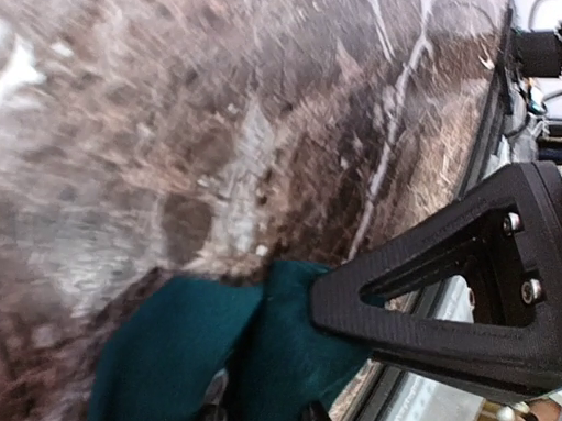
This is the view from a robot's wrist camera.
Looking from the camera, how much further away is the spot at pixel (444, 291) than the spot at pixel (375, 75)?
9.5cm

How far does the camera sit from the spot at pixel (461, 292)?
26.2cm

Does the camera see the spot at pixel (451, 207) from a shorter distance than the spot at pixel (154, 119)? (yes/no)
no

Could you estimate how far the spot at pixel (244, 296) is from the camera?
9.7cm

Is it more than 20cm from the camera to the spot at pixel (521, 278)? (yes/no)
no

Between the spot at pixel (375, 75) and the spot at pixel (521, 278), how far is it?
9.6cm

